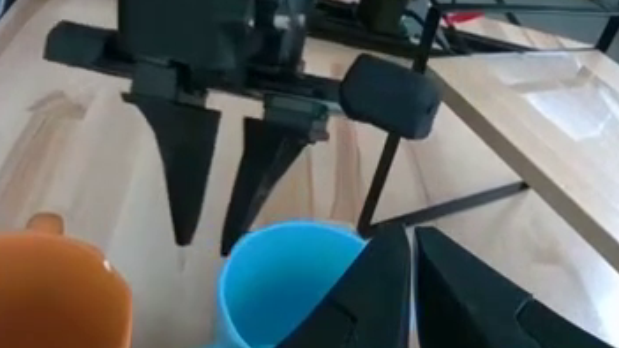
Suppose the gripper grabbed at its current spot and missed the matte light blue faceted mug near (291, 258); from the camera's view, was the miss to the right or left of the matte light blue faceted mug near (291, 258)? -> Right.
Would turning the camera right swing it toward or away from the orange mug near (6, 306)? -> Away from.
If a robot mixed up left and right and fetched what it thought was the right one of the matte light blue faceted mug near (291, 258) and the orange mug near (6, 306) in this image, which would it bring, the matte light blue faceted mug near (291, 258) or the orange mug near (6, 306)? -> The orange mug.
